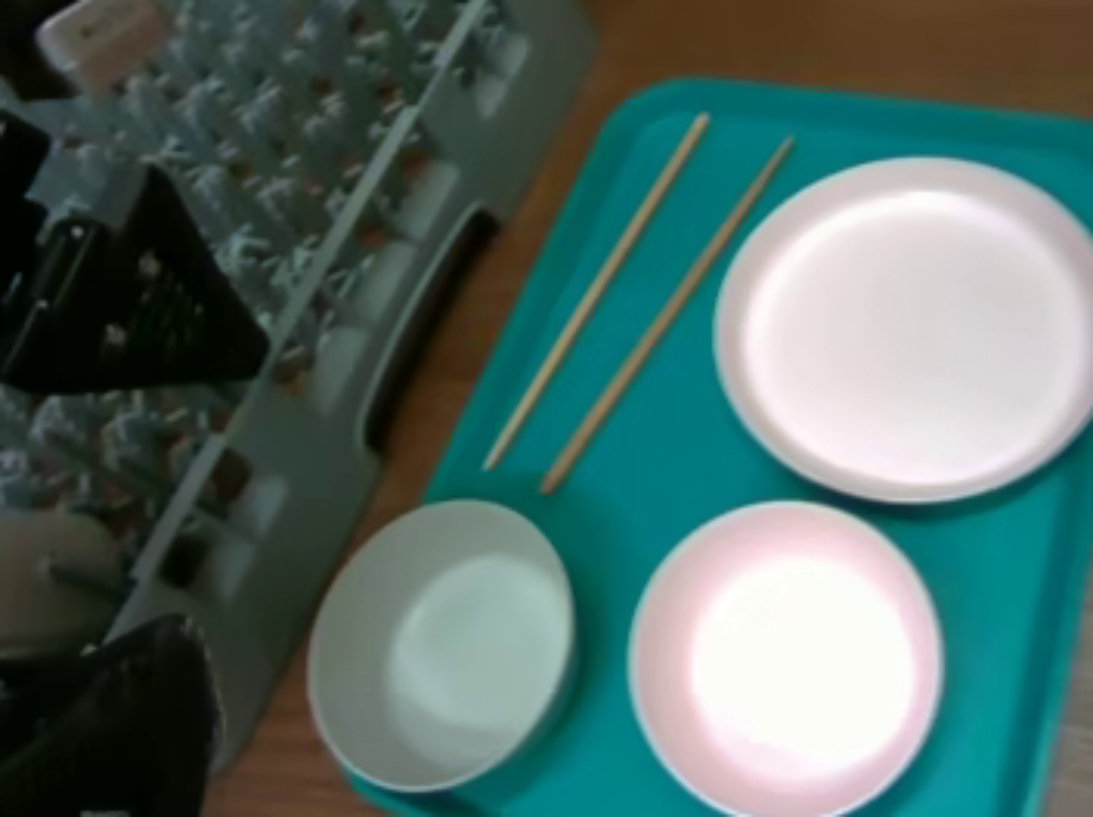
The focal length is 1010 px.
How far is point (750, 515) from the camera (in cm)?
42.3
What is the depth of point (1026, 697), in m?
0.401
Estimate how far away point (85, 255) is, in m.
0.274
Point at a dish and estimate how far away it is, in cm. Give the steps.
Location: (784, 629)
Endpoints: (630, 663), (939, 663)
Size in the image = 939 - 630 = 309 px
Actual size ~ 12.5 cm
Depth = focal length * actual size / size in the image = 1010 * 12.5 / 309 = 40.9 cm
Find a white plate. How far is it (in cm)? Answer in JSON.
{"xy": [918, 320], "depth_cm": 49.5}
